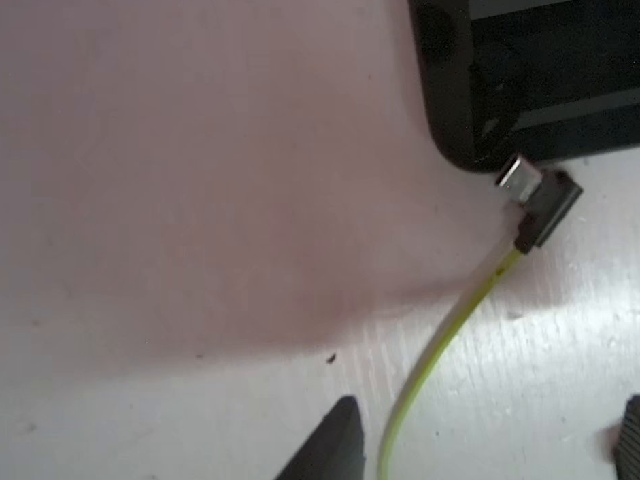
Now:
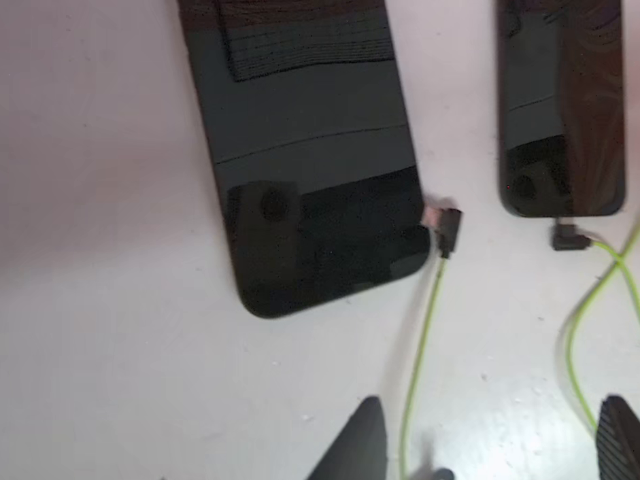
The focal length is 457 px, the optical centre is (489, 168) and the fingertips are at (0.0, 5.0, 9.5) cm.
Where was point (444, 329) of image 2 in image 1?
out of view
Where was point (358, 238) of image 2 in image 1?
[613, 65]
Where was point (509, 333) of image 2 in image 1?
out of view
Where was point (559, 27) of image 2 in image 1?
out of view
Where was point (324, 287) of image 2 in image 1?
[561, 137]
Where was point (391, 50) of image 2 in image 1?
out of view
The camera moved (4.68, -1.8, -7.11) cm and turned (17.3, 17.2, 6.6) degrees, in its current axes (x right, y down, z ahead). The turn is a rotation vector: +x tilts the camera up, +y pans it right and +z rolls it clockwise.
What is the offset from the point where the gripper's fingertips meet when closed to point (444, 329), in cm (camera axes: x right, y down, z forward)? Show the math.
Match in image 1: out of view, so can't triangulate
Depth ≈ 19.4 cm
Right of the camera ≈ -1.9 cm
Down from the camera ≈ 6.4 cm
From the fingertips = (right, down, depth) - fingertips = (-1.9, 6.4, 19.4) - (0.0, 5.0, 9.5) = (-1.9, 1.4, 9.9) cm
Would closing now pinch that exact spot? no
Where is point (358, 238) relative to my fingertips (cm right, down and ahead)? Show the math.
Match in image 1: (613, 65)
Lens distortion: small
With the camera's turn undone = (613, 65) rotated by (-17.3, -17.2, -6.6) degrees = (467, 201)
Disparity in x = 467 - 358 = 109 px
Pixels from centre = 467 - 489 = -22 px
Depth = (focal length × move right - pixels from centre × move ahead) / disparity = (457 × 4.68 - (-22) × (-7.11)) / 109 = (2138.76 - 156.42) / 109 = 1982.34 / 109 = 18.2 cm
Right of the camera ≈ -5.2 cm
Down from the camera ≈ 2.6 cm
From the fingertips = (right, down, depth) - fingertips = (-5.2, 2.6, 18.2) - (0.0, 5.0, 9.5) = (-5.2, -2.4, 8.7) cm
Would closing now pinch that exact spot? no
